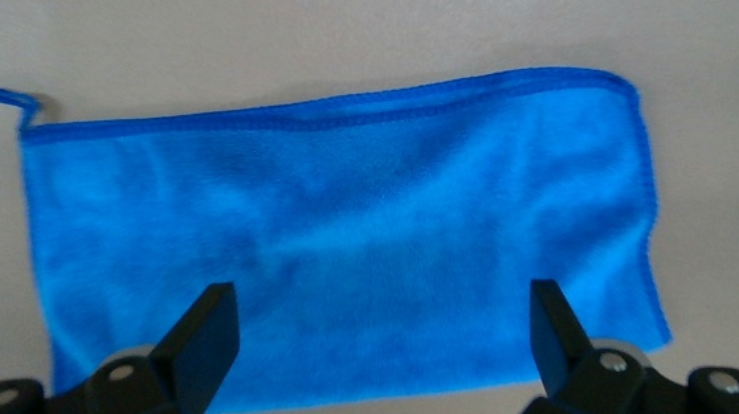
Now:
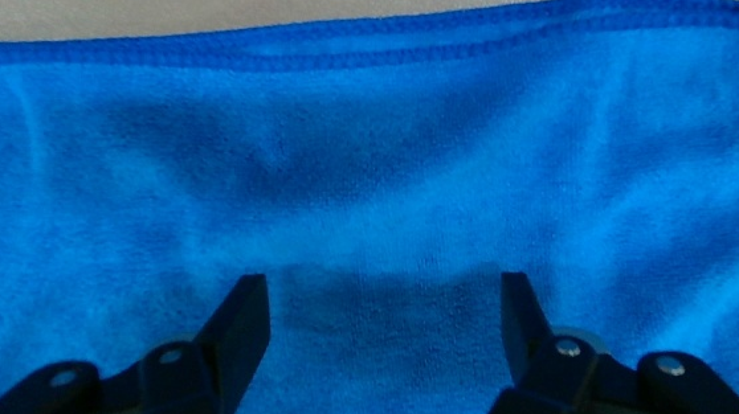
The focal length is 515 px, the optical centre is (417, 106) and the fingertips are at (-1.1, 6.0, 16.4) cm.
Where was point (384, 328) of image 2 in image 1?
[389, 292]
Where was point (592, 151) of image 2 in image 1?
[517, 171]
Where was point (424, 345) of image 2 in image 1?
[415, 302]
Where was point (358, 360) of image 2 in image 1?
[373, 314]
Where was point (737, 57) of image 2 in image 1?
[608, 106]
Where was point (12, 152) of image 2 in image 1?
[145, 189]
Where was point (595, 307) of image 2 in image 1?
[526, 272]
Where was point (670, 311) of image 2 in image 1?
[573, 272]
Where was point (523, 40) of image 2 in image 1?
[468, 103]
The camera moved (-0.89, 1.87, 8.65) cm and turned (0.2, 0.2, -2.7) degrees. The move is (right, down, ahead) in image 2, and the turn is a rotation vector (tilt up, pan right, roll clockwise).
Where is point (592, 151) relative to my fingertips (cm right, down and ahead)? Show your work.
Match in image 1: (517, 171)
Lens distortion: small
Without the rotation = (517, 171) rotated by (-0.2, -0.2, 2.7) degrees = (512, 177)
Disparity in x = 512 - 592 = -80 px
Pixels from centre = 512 - 417 = 95 px
Depth = (focal length · move right - pixels from centre · move ahead) / disparity = (515 · (-0.89) - 95 · 8.65) / (-80) = (-458.35 - 821.75) / (-80) = -1280.1 / (-80) = 16.0 cm
Right of the camera = (x - centre x) · depth / focal length = (592 - 417) · 16.0 / 515 = 5.4 cm
Down from the camera = (y - centre y) · depth / focal length = (151 - 106) · 16.0 / 515 = 1.4 cm
Offset = (right, down, depth) - fingertips = (5.4, 1.4, 16.0) - (-1.1, 6.0, 16.4) = (6.5, -4.6, -0.4) cm
If I closed now, would that point be between the fingertips? no
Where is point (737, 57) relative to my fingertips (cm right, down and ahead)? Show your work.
Match in image 1: (608, 106)
Lens distortion: small
Without the rotation = (608, 106) rotated by (-0.2, -0.2, 2.7) degrees = (606, 117)
Disparity in x = 606 - 737 = -131 px
Pixels from centre = 606 - 417 = 189 px
Depth = (focal length · move right - pixels from centre · move ahead) / disparity = (515 · (-0.89) - 189 · 8.65) / (-131) = (-458.35 - 1634.85) / (-131) = -2093.2 / (-131) = 16.0 cm
Right of the camera = (x - centre x) · depth / focal length = (737 - 417) · 16.0 / 515 = 9.9 cm
Down from the camera = (y - centre y) · depth / focal length = (57 - 106) · 16.0 / 515 = -1.5 cm
Offset = (right, down, depth) - fingertips = (9.9, -1.5, 16.0) - (-1.1, 6.0, 16.4) = (11.0, -7.5, -0.4) cm
If I closed now, would that point be between the fingertips? no
